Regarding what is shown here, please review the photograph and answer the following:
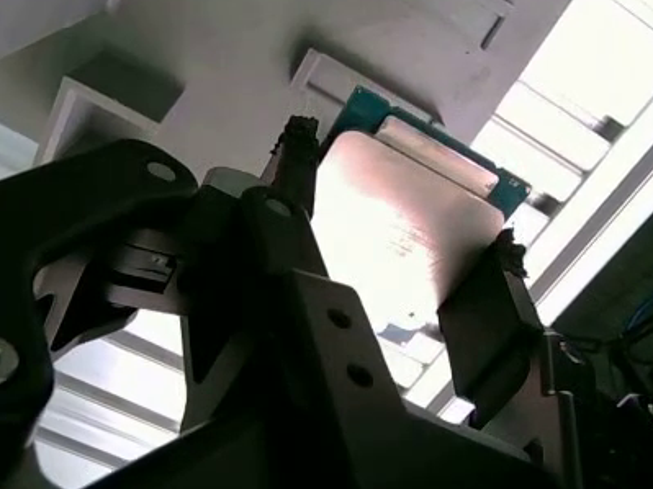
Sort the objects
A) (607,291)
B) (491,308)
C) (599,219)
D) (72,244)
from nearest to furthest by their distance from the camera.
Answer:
(72,244)
(491,308)
(599,219)
(607,291)

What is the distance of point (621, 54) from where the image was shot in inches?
9.82

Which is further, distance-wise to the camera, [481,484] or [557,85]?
[557,85]

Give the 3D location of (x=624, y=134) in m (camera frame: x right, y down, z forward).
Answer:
(0.123, -0.045, 0.265)

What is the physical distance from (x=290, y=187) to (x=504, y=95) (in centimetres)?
15.6

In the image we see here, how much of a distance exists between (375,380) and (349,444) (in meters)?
0.01

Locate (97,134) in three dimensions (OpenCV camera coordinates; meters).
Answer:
(-0.089, -0.042, 0.255)

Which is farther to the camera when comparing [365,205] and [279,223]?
[365,205]

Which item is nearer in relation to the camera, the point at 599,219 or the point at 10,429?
the point at 10,429

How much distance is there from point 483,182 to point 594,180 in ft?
0.53

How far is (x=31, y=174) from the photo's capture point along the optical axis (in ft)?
0.31

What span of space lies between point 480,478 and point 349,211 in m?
0.08

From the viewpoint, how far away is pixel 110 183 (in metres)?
0.10

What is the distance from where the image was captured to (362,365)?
7.9 centimetres

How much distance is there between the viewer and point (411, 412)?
8.3 cm

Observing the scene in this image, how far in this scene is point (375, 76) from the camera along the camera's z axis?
24.6 centimetres

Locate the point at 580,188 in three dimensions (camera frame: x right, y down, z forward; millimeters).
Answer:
(109, -24, 277)

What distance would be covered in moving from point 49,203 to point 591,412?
85 millimetres

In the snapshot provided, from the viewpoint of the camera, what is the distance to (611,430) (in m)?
0.10

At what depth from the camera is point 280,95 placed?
25.2cm

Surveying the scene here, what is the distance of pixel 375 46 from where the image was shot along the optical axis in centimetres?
24.2

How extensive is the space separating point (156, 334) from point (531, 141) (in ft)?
0.63

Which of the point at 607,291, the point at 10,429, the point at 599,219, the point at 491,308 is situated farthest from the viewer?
the point at 607,291
